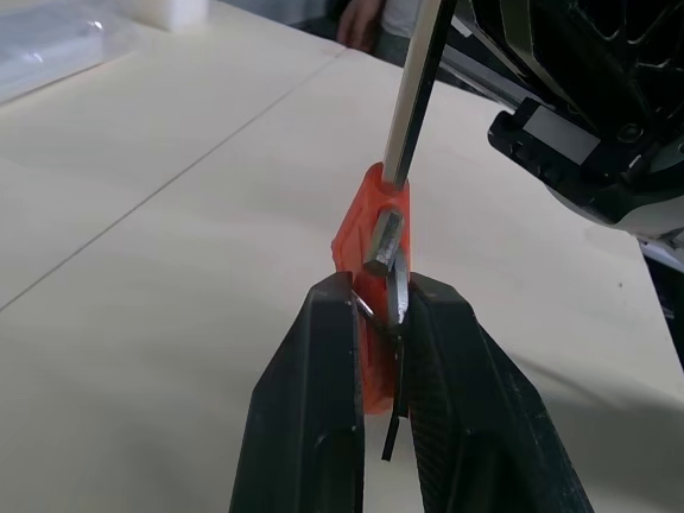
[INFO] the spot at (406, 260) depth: 8.7 centimeters
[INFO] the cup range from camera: no cup visible
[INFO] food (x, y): no food in this image
